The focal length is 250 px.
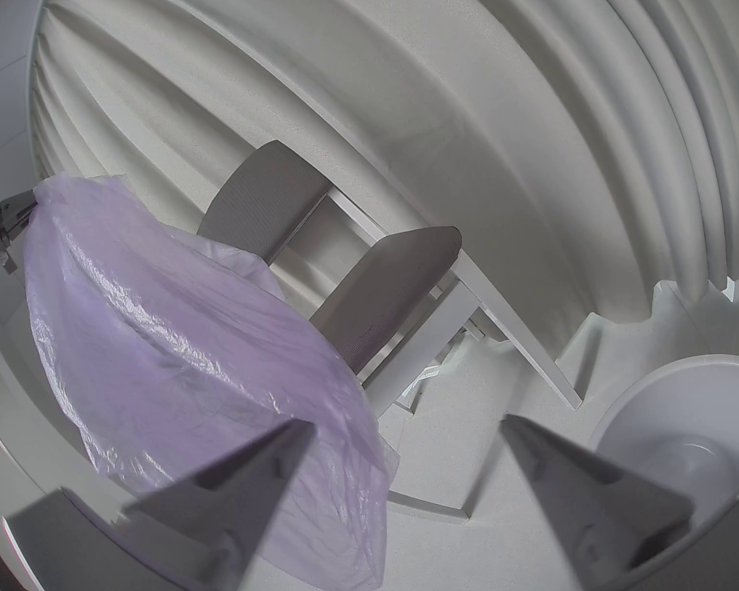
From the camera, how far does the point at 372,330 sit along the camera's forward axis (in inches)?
9.47

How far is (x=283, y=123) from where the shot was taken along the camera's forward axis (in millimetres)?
411

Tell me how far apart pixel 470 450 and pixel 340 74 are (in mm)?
748

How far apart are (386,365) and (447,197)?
0.815 ft

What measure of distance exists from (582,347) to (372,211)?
543mm

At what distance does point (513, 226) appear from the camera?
35.4cm

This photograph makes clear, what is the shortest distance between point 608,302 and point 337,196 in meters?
0.63

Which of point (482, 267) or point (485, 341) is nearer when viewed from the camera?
point (482, 267)

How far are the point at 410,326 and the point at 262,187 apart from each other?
473 mm

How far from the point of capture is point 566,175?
253mm

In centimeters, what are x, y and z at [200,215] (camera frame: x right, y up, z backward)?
(-51.2, 23.4, -66.4)

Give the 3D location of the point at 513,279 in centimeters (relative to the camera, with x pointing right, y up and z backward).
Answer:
(24.2, 2.8, -37.9)

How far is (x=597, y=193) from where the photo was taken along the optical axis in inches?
9.19

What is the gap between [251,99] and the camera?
0.39 meters

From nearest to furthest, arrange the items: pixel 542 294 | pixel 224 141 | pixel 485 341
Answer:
pixel 542 294
pixel 224 141
pixel 485 341

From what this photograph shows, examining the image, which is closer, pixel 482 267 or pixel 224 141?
pixel 482 267

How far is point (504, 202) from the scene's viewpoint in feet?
1.12

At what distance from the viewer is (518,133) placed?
26.2 cm

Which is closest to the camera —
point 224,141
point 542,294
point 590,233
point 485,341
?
point 590,233

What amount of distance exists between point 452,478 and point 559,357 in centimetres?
37.4

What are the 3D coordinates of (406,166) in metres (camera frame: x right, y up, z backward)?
(0.048, 0.178, -0.317)

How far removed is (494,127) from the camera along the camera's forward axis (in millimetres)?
285

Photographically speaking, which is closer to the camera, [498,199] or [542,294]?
[498,199]
